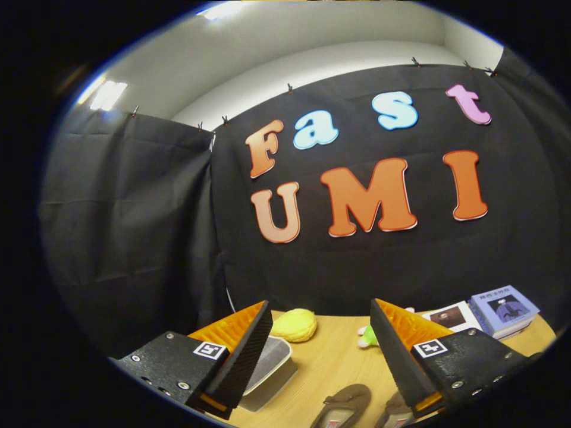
The depth of the table at (329, 356) is 41.6 centimeters.
The camera sees the surface at (298, 352) at a depth of 47.4 centimeters.
distance from the table at (329, 356) to the surface at (273, 100) is roughly 150.7 centimeters
